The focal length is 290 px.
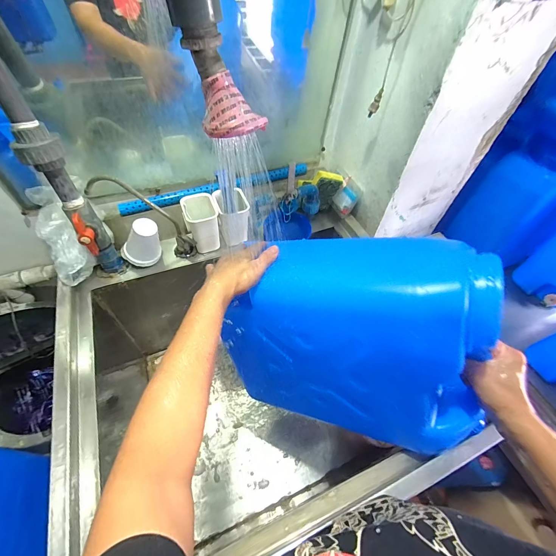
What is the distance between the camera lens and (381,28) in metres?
0.558

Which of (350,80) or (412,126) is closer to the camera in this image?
(412,126)

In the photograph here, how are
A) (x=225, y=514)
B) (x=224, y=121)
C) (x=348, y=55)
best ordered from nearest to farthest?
(x=224, y=121) < (x=348, y=55) < (x=225, y=514)

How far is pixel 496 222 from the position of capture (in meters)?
0.911

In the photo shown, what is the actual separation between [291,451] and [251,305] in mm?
600

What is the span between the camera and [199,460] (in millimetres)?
784

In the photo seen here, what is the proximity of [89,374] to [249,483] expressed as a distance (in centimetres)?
51.9

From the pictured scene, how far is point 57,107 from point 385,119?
662mm

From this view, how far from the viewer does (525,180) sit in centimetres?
77.8

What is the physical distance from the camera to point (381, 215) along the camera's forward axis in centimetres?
72.5

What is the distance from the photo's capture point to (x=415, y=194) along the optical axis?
0.714 m

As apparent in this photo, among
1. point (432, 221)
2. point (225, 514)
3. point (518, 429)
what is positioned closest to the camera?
point (518, 429)

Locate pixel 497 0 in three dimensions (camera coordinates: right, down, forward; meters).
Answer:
(0.310, -0.393, 0.405)

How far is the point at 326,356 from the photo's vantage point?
16.43 inches

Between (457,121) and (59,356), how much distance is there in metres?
0.873

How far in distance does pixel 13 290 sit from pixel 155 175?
0.493 meters

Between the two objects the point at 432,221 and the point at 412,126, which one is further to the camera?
the point at 432,221

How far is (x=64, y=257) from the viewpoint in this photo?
1.860ft

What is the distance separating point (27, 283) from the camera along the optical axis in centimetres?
73.8

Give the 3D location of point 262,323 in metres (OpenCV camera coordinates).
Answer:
(-0.024, 0.070, 0.441)

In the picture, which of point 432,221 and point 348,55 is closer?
point 348,55

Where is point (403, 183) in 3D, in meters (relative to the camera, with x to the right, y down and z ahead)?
(0.282, -0.214, 0.646)

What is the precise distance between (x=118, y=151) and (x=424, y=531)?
76.8cm
